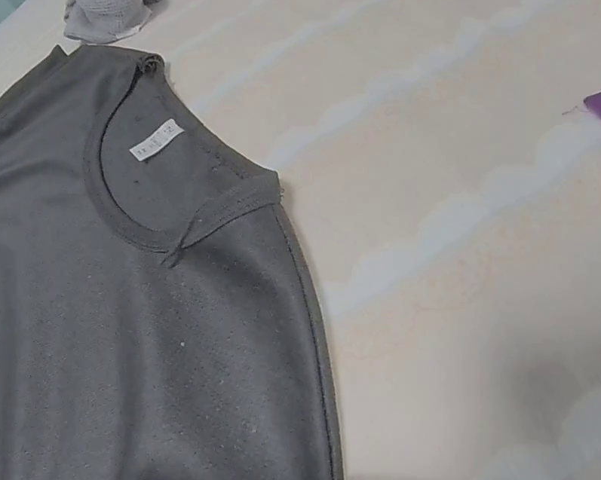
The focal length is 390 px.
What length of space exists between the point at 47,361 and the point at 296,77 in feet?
0.65

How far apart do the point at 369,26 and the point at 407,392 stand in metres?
0.20

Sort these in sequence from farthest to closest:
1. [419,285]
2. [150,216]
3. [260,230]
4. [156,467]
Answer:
[150,216]
[260,230]
[419,285]
[156,467]

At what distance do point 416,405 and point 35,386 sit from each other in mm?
160

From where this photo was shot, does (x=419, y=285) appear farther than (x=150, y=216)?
No

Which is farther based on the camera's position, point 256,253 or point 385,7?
point 385,7

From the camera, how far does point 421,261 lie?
0.14 meters

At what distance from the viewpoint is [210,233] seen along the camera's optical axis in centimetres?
16.7

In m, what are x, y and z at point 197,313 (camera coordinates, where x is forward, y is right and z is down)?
(0.148, -0.039, 0.028)

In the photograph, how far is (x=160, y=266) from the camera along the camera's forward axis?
166 millimetres

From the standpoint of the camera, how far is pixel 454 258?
0.14 m

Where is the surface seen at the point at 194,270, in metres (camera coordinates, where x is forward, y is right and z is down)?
(0.160, -0.044, 0.012)

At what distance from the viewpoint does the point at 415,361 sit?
0.12 meters

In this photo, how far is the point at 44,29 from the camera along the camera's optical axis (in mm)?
520

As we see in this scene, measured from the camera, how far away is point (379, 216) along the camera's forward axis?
0.15m

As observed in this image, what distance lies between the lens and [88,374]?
0.14 metres

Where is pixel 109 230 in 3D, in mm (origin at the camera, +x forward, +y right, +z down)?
(188, -97, -7)

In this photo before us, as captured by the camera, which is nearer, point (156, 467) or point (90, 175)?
point (156, 467)

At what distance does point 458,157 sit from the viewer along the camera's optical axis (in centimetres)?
16.1

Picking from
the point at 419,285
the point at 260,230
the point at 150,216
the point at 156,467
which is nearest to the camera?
the point at 156,467

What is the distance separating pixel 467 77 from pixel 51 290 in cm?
23.1

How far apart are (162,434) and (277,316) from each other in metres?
0.06

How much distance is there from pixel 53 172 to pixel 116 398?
184mm
